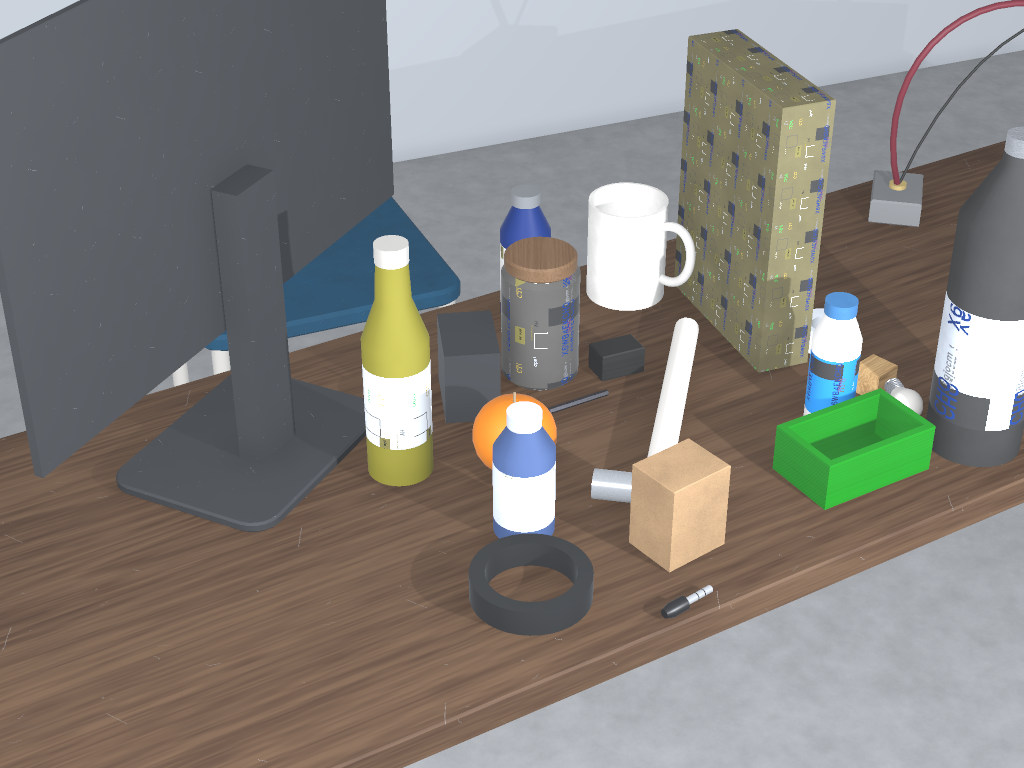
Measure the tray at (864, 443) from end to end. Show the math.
Physical size ≈ 14.0 cm
Edges: (781, 475), (927, 420)
Size in pixels = sqrt((927 - 781)^2 + (475 - 420)^2) = 156 px
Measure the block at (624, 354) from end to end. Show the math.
Physical size ≈ 5.7 cm
Edges: (588, 364), (644, 350)
Size in pixels = sqrt((644 - 588)^2 + (364 - 350)^2) = 58 px
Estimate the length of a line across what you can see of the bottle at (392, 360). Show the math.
Physical size ≈ 5.8 cm
Edges: (362, 361), (429, 359)
Size in pixels = sqrt((429 - 362)^2 + (361 - 359)^2) = 67 px
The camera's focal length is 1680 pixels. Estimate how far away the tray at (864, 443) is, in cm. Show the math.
Depth = focal length * physical size / size in pixels = 1680 * 14.0 / 156 = 150.8 cm
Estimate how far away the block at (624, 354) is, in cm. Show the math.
Depth = focal length * physical size / size in pixels = 1680 * 5.7 / 58 = 165.1 cm
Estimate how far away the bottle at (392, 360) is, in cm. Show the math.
Depth = focal length * physical size / size in pixels = 1680 * 5.8 / 67 = 145.4 cm
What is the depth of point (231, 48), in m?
1.37
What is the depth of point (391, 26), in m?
4.01
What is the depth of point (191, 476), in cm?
151.3
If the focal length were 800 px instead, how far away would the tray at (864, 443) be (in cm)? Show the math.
Depth = focal length * physical size / size in pixels = 800 * 14.0 / 156 = 71.8 cm
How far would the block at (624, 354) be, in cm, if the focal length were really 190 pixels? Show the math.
Depth = focal length * physical size / size in pixels = 190 * 5.7 / 58 = 18.7 cm
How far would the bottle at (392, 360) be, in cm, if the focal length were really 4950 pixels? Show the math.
Depth = focal length * physical size / size in pixels = 4950 * 5.8 / 67 = 428.5 cm
